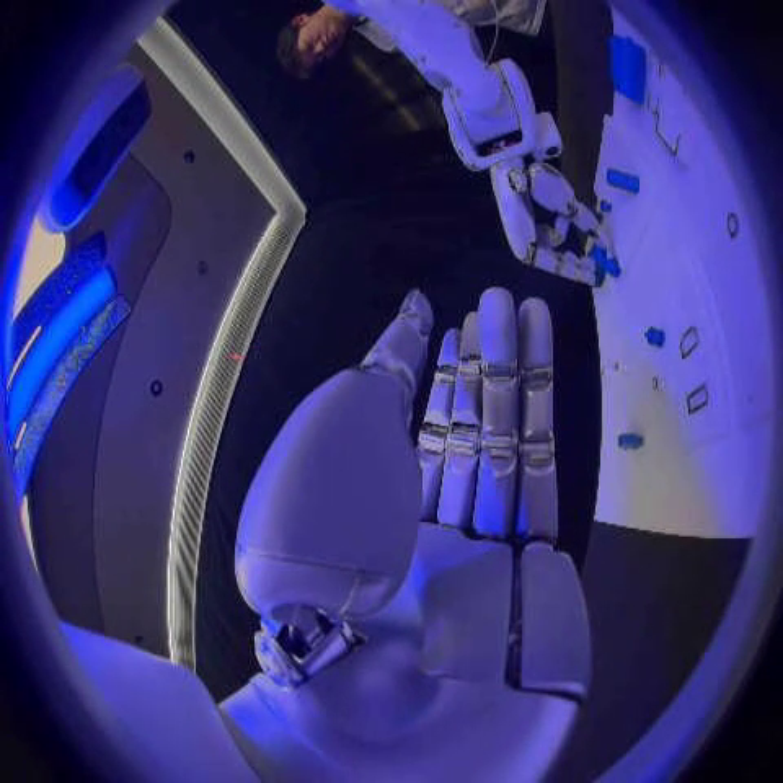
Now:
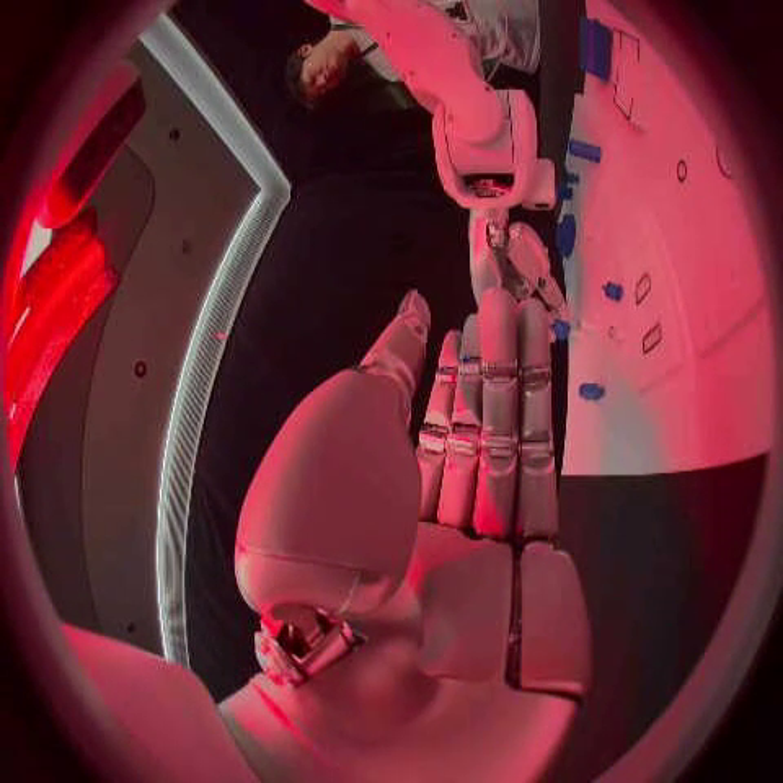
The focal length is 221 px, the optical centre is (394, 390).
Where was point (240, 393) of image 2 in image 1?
[256, 417]
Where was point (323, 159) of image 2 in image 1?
[339, 181]
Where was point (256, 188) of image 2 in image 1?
[272, 211]
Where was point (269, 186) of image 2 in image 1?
[285, 209]
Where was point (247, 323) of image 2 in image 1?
[263, 346]
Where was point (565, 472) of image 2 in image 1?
[598, 518]
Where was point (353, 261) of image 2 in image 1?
[371, 287]
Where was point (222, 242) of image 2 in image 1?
[238, 263]
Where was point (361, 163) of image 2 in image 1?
[376, 186]
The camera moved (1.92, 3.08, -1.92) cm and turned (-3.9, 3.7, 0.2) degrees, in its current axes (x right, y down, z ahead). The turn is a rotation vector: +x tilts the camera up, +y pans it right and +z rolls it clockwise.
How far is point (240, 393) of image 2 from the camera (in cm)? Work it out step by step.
In image 1: (256, 417)
Lens distortion: too large to triangulate
Depth by eye ≈ 91.2 cm
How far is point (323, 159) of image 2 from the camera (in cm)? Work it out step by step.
In image 1: (339, 181)
Lens distortion: too large to triangulate
Depth by eye ≈ 109.6 cm
